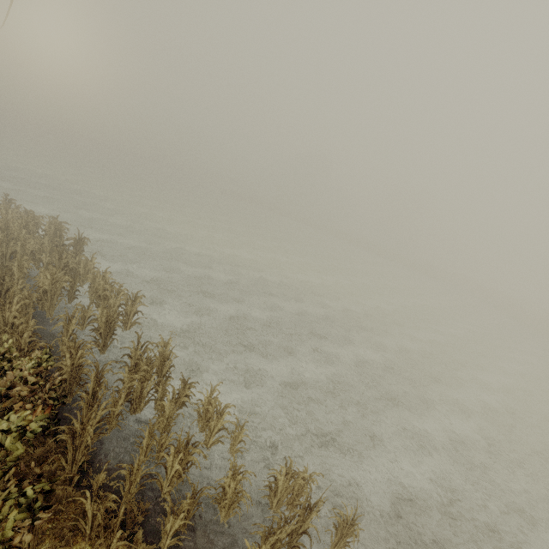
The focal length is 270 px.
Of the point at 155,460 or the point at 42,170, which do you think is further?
the point at 42,170

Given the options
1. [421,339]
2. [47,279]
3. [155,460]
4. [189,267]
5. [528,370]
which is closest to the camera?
[155,460]

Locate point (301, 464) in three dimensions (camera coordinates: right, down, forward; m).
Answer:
(0.83, 5.80, 8.38)

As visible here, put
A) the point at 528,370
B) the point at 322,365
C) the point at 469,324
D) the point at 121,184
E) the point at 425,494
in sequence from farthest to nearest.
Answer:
the point at 121,184 > the point at 469,324 > the point at 528,370 > the point at 322,365 > the point at 425,494

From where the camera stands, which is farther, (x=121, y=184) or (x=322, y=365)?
(x=121, y=184)

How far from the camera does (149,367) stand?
328 inches

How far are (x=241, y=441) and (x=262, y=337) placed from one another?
6715 mm

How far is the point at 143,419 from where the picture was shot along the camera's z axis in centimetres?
800

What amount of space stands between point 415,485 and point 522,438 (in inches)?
353

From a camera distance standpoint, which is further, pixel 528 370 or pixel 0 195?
pixel 528 370

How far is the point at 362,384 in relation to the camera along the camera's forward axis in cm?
1323

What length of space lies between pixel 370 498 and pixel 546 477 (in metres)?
9.48

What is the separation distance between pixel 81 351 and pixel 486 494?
14.0 metres

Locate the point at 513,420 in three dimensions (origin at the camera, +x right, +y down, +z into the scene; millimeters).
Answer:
(12905, 7901, 14828)

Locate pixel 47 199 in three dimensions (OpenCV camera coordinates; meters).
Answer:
(-19.06, -6.31, 23.06)

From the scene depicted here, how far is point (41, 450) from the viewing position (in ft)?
19.6

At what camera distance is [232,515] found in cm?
612

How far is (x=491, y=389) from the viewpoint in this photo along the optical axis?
57.1ft
